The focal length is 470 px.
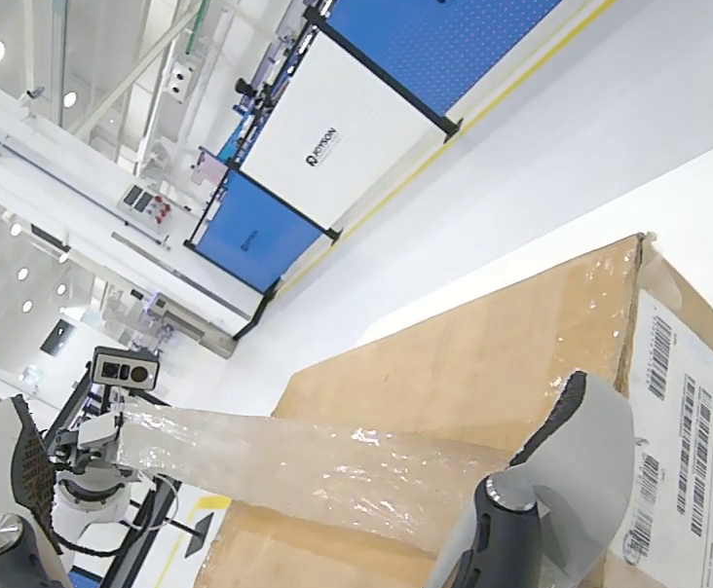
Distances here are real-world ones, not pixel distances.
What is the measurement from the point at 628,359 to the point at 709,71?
1.792 metres

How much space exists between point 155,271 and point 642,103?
3.923m

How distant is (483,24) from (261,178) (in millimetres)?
2072

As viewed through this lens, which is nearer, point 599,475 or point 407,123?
point 599,475

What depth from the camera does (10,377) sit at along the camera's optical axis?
197.46 inches

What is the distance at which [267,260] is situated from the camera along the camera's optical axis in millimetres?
4716

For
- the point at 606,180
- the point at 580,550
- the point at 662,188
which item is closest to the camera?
the point at 580,550

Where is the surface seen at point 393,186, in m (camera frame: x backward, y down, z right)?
(-3.793, -0.806, 0.248)

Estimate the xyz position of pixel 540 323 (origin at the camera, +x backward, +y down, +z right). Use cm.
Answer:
(-21.9, 1.4, 8.1)

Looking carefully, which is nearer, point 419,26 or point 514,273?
point 514,273

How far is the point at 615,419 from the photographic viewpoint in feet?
0.301

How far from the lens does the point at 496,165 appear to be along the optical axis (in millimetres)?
2441

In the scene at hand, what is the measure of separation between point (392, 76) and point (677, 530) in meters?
3.351

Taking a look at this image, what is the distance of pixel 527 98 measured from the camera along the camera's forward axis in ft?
8.559

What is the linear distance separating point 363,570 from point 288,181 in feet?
13.206

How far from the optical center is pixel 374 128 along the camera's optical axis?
3492 millimetres

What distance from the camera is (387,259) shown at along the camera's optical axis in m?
2.968

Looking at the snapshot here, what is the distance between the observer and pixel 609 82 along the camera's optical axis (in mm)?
2002

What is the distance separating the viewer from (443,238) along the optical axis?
246.1cm

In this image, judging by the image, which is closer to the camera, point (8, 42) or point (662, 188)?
point (662, 188)

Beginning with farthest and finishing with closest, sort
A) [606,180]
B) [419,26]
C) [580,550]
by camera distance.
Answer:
[419,26]
[606,180]
[580,550]

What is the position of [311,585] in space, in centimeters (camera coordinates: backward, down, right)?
(-23.6, 16.0, -2.5)
